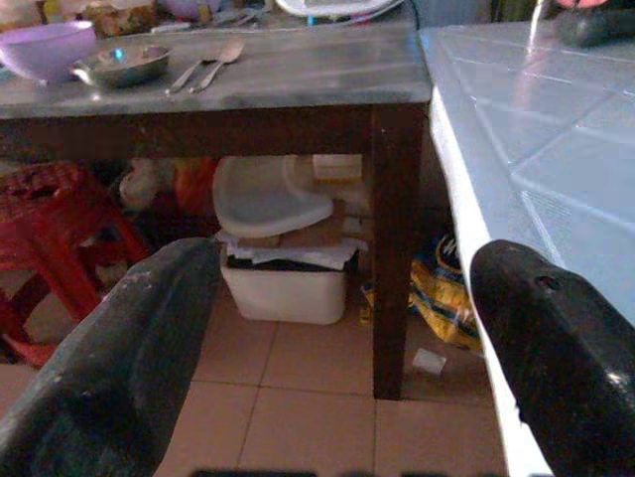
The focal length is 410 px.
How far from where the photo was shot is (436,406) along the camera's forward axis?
842 mm

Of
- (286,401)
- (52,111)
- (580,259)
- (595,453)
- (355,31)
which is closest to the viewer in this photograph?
(595,453)

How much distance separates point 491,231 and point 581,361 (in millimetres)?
170

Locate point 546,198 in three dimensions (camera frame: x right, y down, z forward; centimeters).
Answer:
(13.5, -2.4, 24.4)

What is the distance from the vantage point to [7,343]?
94.9cm

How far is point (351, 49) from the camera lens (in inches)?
22.22

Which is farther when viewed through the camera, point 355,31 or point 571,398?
point 355,31

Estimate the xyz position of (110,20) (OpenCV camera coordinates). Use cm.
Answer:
(-42.4, -43.2, 79.6)

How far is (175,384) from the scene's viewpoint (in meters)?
0.073

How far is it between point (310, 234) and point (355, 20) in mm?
441

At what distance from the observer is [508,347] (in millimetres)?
85

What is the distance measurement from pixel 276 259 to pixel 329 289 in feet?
0.459

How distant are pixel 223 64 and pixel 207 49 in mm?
109

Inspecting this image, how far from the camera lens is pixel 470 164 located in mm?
285

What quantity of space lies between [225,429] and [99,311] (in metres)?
0.893

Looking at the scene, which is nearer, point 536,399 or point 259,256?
point 536,399

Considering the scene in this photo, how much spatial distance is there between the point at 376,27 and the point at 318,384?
2.364 feet

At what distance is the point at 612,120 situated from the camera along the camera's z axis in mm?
320

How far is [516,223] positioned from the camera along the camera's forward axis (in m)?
0.228

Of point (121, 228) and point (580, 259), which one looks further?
point (121, 228)

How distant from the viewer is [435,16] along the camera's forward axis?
876mm

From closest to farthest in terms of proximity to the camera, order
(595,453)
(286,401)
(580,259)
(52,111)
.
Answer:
(595,453) → (580,259) → (52,111) → (286,401)

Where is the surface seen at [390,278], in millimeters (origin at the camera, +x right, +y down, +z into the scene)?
(105, 65, 632)
